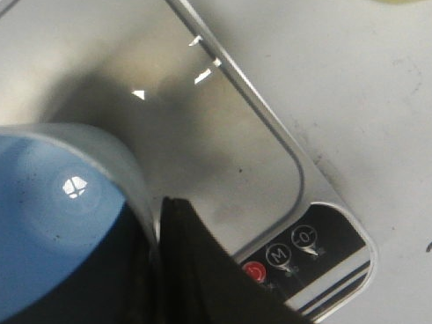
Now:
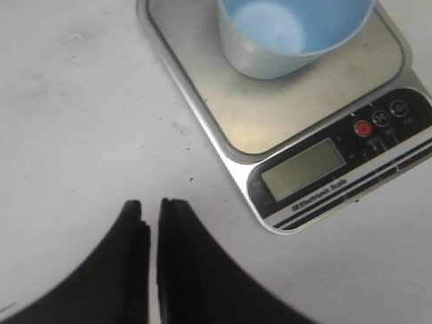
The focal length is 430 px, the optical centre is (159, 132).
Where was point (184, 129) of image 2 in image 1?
hidden
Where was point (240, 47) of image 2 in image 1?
out of view
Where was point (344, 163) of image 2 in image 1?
hidden
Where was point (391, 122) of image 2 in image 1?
[294, 258]
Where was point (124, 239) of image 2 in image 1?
on the gripper
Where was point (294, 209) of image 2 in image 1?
out of view
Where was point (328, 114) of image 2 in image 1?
hidden
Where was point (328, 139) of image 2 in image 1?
hidden
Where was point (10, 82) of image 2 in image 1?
out of view
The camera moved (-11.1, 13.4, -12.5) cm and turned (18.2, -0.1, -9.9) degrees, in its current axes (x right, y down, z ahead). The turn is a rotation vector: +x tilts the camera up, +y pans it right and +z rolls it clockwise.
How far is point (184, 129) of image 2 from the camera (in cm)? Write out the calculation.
Same point in image 1: hidden, so can't triangulate
Depth ≈ 32.2 cm
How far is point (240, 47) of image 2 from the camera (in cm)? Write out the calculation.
Same point in image 1: out of view, so can't triangulate
Depth ≈ 22.9 cm
